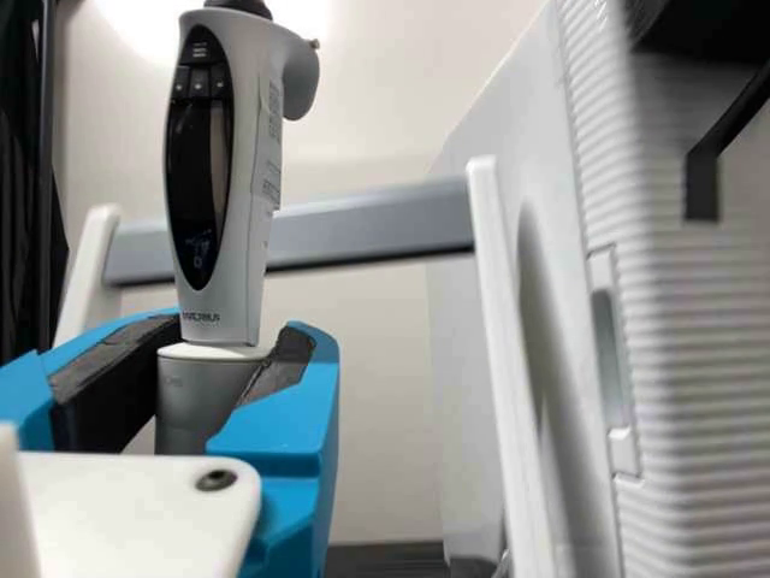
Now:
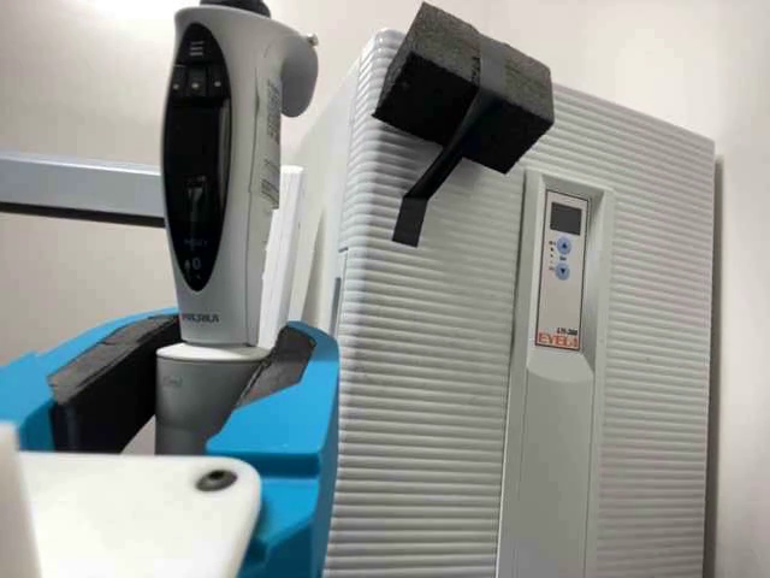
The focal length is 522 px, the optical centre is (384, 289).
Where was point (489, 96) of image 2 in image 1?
out of view
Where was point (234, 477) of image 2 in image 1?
on the gripper
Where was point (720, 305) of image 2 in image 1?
out of view
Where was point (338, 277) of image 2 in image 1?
[600, 289]
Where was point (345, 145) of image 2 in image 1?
[558, 112]
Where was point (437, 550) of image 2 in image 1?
out of view
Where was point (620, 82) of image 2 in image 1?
out of view
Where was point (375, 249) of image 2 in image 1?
[663, 238]
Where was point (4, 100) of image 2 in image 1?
[126, 176]
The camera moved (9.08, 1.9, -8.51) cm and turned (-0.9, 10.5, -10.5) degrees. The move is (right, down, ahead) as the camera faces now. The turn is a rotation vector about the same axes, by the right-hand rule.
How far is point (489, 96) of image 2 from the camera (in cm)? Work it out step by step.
Match in image 1: out of view, so can't triangulate
Estimated depth ≈ 30.8 cm
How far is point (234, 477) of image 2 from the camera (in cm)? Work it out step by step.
Match in image 1: it moves with the camera, so can't triangulate
Estimated depth ≈ 6.7 cm
